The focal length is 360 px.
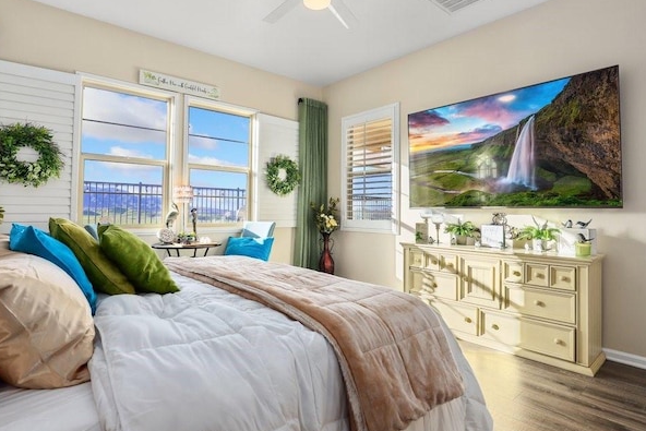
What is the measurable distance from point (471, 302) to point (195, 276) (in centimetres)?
236

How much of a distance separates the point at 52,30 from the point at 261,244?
2826mm

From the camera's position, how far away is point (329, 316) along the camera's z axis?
130 cm

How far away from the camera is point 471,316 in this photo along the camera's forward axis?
3155 millimetres

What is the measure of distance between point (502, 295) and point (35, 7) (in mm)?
4801

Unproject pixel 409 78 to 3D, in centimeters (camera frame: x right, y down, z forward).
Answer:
(102, -162, 422)

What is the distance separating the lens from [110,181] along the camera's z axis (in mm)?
3741

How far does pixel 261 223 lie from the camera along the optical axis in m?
4.30

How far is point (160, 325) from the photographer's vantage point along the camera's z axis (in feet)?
3.87

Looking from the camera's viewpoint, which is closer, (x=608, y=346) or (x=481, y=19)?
(x=608, y=346)

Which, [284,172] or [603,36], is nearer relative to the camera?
[603,36]

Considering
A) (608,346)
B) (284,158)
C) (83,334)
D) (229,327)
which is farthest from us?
(284,158)

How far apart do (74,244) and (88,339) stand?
0.76m

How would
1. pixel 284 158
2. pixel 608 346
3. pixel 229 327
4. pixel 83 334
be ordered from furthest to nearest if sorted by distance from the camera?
pixel 284 158 → pixel 608 346 → pixel 229 327 → pixel 83 334

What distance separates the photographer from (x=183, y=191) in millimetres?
3832

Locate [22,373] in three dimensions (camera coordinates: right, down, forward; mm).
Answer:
(-741, 390, 875)

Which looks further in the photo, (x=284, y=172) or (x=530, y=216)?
(x=284, y=172)

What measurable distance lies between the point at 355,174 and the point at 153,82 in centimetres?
263

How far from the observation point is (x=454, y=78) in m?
3.82

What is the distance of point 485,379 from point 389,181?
2.53 meters

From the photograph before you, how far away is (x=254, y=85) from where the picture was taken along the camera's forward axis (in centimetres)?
462

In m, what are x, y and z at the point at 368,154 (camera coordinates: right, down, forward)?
(0.59, -0.80, 4.71)

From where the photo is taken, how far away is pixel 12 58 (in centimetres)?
311
